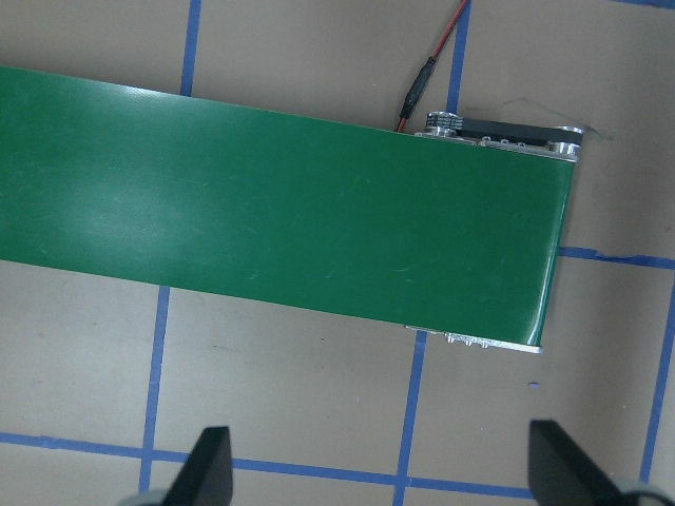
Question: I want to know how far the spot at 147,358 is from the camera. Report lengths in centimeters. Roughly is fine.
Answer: 46

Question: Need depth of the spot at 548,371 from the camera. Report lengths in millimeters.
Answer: 469

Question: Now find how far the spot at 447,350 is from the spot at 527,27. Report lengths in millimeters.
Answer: 309

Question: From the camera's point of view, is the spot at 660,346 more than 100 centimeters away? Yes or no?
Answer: No.

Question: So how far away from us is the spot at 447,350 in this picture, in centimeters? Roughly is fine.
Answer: 46

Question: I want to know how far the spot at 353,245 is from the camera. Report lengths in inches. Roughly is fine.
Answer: 15

